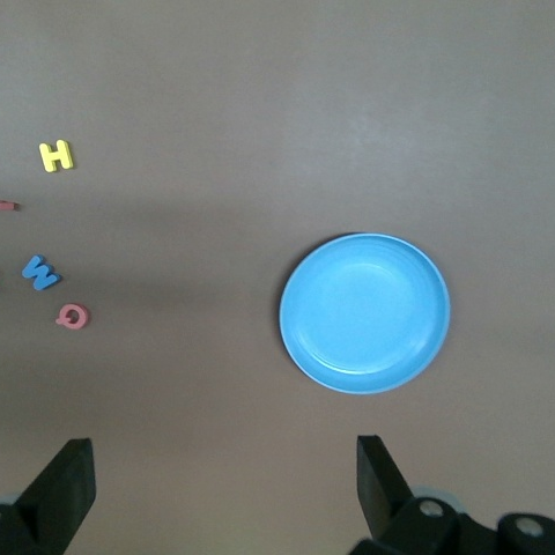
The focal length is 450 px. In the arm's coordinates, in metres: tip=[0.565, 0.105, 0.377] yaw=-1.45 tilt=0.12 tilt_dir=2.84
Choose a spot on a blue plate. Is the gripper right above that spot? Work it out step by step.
Blue plate: at (364, 311)
Where the gripper would land: (258, 258)
Gap right in the picture ≈ 0.129 m
Gap up in the picture ≈ -0.065 m
Picture right, in the arm's axes = (cos(yaw), sin(yaw)) = (cos(-1.45), sin(-1.45)) = (0.121, -0.993)
Picture up, in the arm's axes = (-sin(yaw), cos(yaw)) = (0.993, 0.121)
Move = gap right * picture right + gap up * picture up = 0.129 * (0.121, -0.993) + (-0.065) * (0.993, 0.121) = (-0.049, -0.136) m
Target = tip + move = (0.565, 0.105) + (-0.049, -0.136) = (0.516, -0.031) m
Length of the move = sqrt((-0.049)^2 + (-0.136)^2) = 0.145 m
Lined up (within 0.02 m)? 0.145 >= 0.02, so no
